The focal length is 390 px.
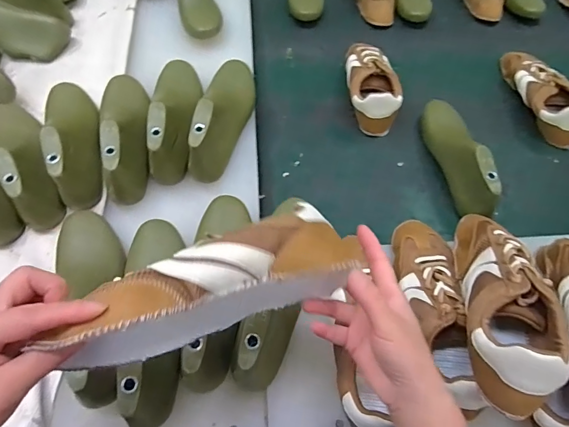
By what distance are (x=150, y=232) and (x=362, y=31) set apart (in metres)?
0.662

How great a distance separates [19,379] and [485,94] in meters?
0.846

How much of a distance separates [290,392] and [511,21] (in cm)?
94.2

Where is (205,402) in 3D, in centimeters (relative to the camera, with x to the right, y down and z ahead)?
(-9.2, 21.9, 45.1)

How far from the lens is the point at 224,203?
0.551 metres

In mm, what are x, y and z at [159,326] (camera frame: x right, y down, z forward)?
(-102, 93, 319)

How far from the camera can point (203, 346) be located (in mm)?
400

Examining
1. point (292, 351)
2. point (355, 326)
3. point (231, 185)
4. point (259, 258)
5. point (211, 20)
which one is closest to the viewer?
point (259, 258)

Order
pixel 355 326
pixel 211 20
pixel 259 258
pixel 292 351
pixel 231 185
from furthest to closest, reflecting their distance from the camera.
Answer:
pixel 211 20
pixel 231 185
pixel 292 351
pixel 355 326
pixel 259 258

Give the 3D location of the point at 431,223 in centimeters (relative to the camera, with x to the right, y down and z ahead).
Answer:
(22.8, 1.5, 60.4)

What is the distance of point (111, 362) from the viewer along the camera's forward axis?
0.975ft

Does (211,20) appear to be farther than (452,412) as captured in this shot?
Yes

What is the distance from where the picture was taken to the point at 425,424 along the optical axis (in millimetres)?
291

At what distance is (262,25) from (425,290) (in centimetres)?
68.3

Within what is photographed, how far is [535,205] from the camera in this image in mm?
647

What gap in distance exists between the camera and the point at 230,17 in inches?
31.79

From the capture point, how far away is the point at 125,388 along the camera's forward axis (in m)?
0.383

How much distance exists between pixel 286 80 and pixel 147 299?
2.029 ft

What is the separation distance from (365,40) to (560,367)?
2.450ft

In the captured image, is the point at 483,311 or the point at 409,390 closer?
the point at 409,390

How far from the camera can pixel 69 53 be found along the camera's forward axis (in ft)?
2.496

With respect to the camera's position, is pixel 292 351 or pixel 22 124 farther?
pixel 22 124

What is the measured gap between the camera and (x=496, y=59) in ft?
2.669
